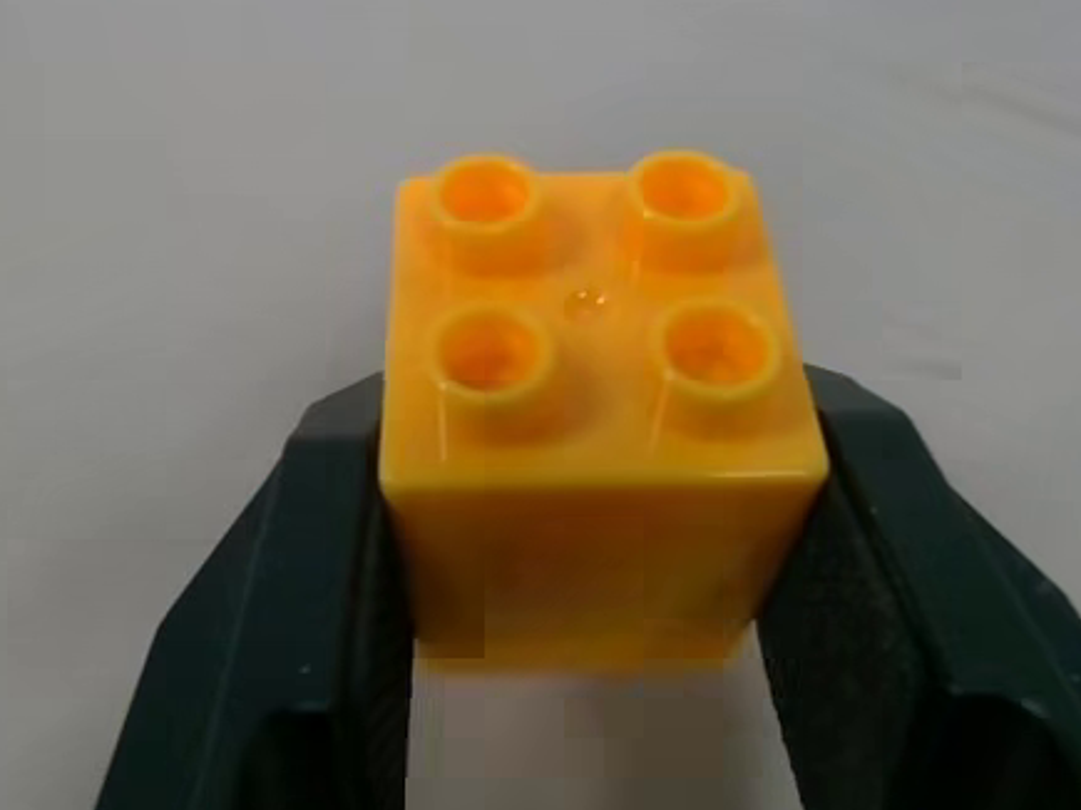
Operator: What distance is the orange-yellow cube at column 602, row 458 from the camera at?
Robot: 0.070 m
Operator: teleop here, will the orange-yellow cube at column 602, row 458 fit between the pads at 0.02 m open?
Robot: nope
